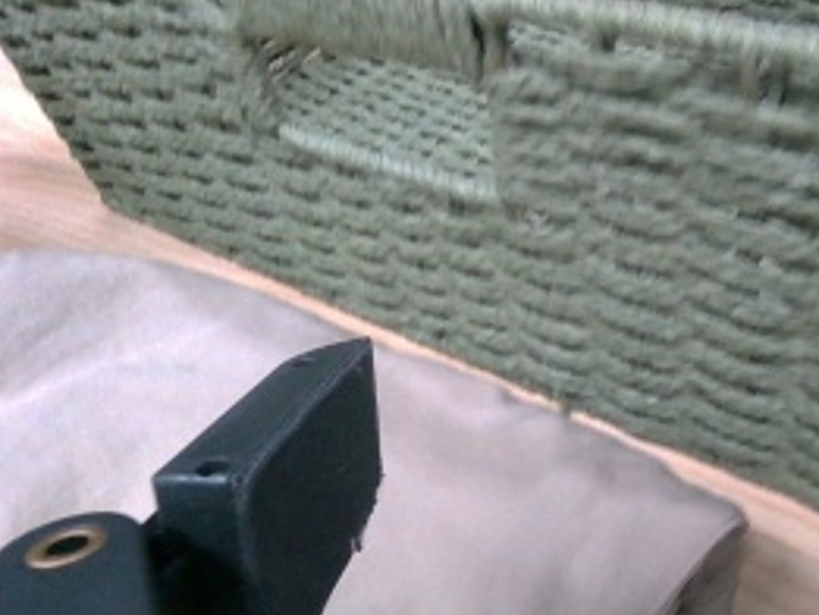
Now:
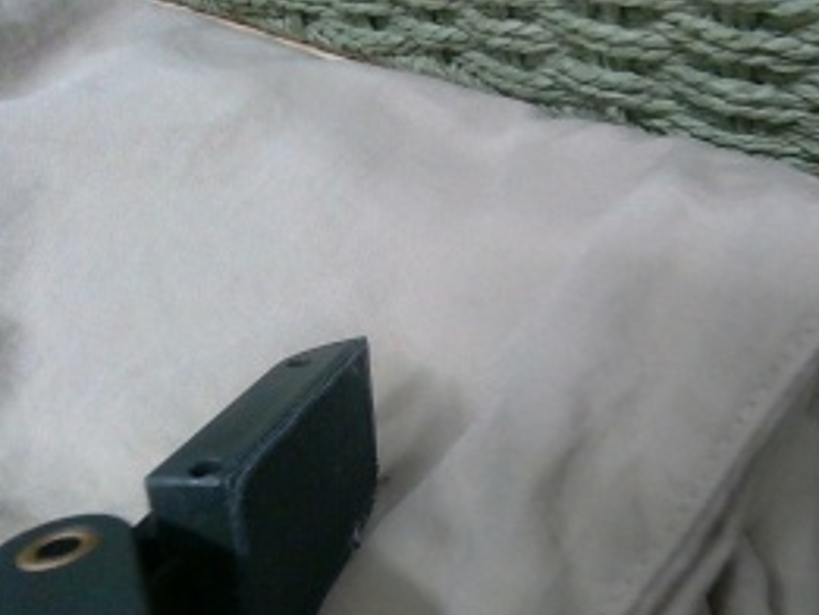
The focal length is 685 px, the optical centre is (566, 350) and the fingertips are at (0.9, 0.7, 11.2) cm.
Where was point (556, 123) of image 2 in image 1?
[518, 409]
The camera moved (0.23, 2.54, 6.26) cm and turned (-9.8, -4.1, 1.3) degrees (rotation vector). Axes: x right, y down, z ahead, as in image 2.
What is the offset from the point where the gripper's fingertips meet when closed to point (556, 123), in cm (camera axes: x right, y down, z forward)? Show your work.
In image 1: (518, 409)
Lens distortion: small
Corrected for the turn = (518, 409) rotated by (9.8, 4.1, -1.3) degrees = (567, 292)
Parallax in y = 292 - 123 = 169 px
Pixels from centre = 292 - 350 = -58 px
Depth = (focal length * move down - pixels from centre * move ahead) / parallax = (685 * 2.54 - (-58) * 6.26) / 169 = (1739.9 - (-363.08)) / 169 = 2102.98 / 169 = 12.4 cm
Right of the camera = (x - centre x) * depth / focal length = (556 - 566) * 12.4 / 685 = -0.2 cm
Down from the camera = (y - centre y) * depth / focal length = (123 - 350) * 12.4 / 685 = -4.1 cm
Offset = (right, down, depth) - fingertips = (-0.2, -4.1, 12.4) - (0.9, 0.7, 11.2) = (-1.1, -4.8, 1.2) cm
Is that point where the fingertips would close? no
